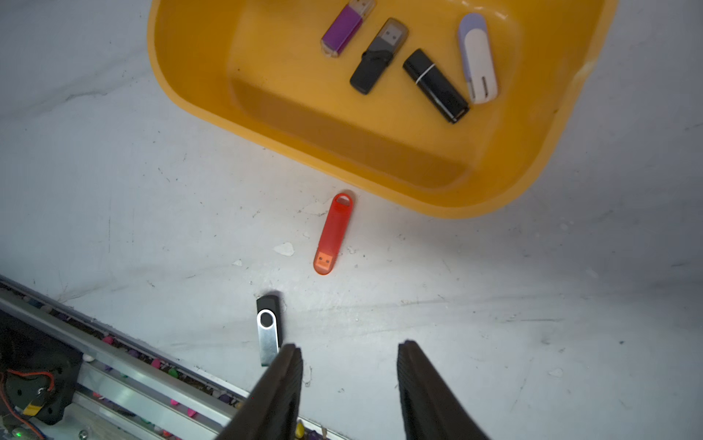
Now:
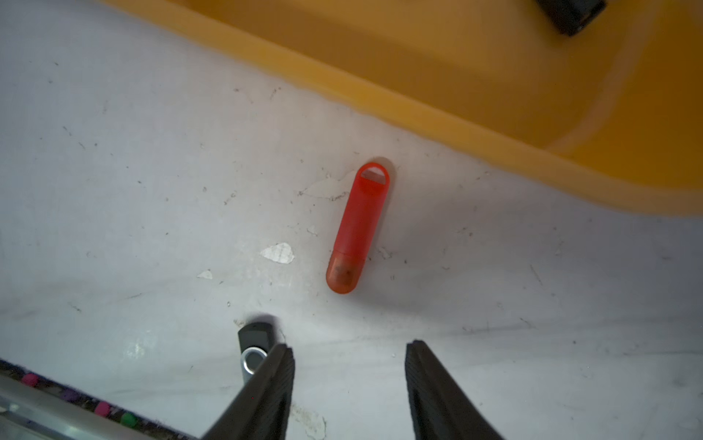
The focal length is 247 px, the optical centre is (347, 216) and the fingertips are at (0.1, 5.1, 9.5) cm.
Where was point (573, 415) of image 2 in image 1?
[477, 365]
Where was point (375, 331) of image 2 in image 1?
[345, 302]
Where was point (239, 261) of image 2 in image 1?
[259, 254]
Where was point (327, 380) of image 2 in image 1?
[313, 337]
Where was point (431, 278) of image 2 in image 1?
[380, 267]
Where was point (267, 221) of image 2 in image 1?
[278, 228]
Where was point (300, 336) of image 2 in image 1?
[296, 305]
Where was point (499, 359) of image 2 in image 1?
[426, 323]
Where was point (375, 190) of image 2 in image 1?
[344, 210]
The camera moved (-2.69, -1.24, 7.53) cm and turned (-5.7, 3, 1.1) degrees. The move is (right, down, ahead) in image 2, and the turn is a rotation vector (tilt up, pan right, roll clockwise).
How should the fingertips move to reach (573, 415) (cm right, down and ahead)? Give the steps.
In image 1: (477, 365)
Lens distortion: small
Corrected for the turn = (477, 365) rotated by (5.7, -3, -1.1) degrees = (457, 328)
Disparity in x = 457 − 573 = -116 px
Pixels from centre = 457 − 347 = 110 px
Depth = (focal length × move right − pixels from centre × move ahead) / disparity = (247 × (-2.69) − 110 × 7.53) / (-116) = (-664.43 − 828.3) / (-116) = -1492.73 / (-116) = 12.9 cm
Right of the camera ≈ 11.9 cm
Down from the camera ≈ 9.7 cm
From the fingertips = (right, down, depth) − fingertips = (11.9, 9.7, 12.9) − (0.1, 5.1, 9.5) = (11.8, 4.6, 3.4) cm
Between the fingers? no
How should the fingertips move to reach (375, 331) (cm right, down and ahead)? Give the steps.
In image 1: (345, 302)
Lens distortion: small
Corrected for the turn = (345, 302) rotated by (5.7, -3, -1.1) degrees = (334, 276)
Disparity in y = 276 − 331 = -55 px
Pixels from centre = 276 − 216 = 60 px
Depth = (focal length × move down − pixels from centre × move ahead) / disparity = (247 × (-1.24) − 60 × 7.53) / (-55) = (-306.28 − 451.8) / (-55) = -758.08 / (-55) = 13.8 cm
Right of the camera ≈ 1.5 cm
Down from the camera ≈ 6.0 cm
From the fingertips = (right, down, depth) − fingertips = (1.5, 6.0, 13.8) − (0.1, 5.1, 9.5) = (1.4, 0.9, 4.3) cm
Between the fingers? no
